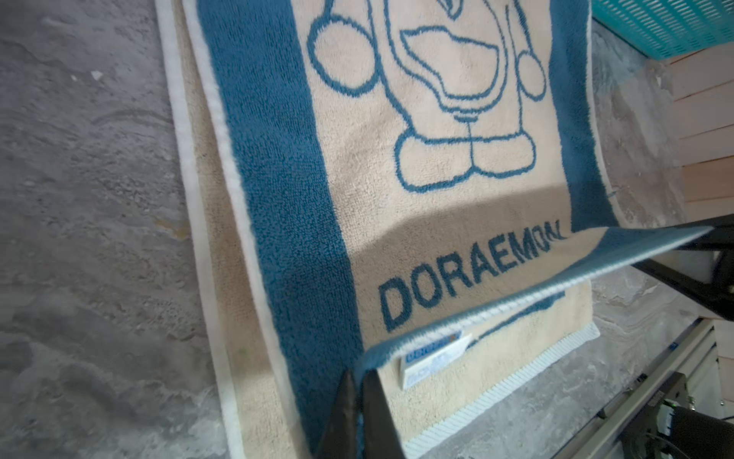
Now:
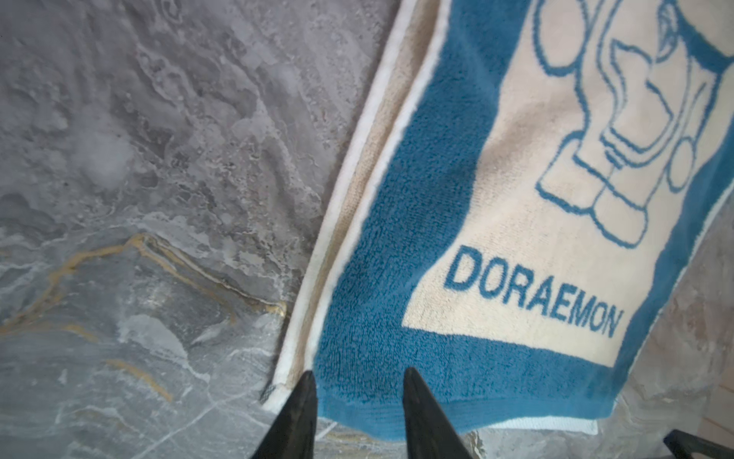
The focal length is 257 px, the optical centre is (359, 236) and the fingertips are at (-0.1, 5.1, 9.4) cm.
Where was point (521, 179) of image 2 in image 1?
[378, 204]
